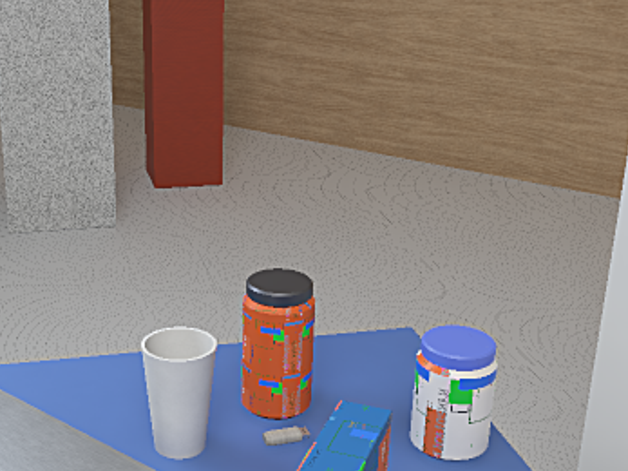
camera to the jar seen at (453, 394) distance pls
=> around 97.2 cm
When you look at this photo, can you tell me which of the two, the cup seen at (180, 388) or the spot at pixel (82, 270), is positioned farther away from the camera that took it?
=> the spot at pixel (82, 270)
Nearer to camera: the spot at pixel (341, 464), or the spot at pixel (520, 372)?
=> the spot at pixel (341, 464)
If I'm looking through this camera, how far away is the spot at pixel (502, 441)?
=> around 104.2 cm
